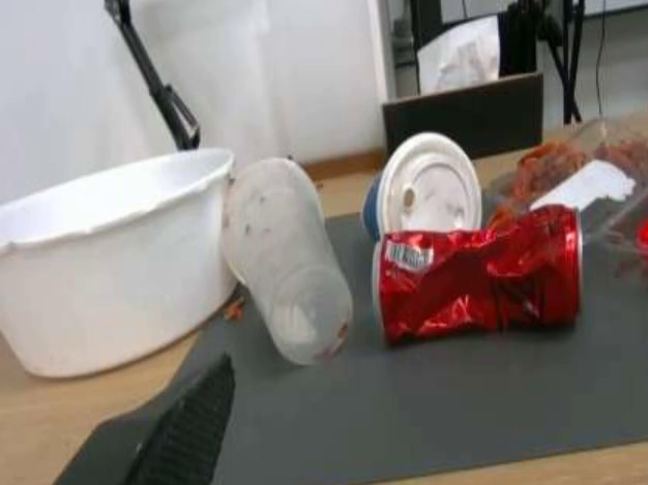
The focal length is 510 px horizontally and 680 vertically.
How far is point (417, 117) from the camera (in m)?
0.712
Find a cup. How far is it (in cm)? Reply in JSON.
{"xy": [278, 252], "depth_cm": 34.7}
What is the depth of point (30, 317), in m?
0.372
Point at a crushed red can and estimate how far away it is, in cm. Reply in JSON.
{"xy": [506, 275], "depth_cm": 32.2}
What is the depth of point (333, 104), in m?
0.782
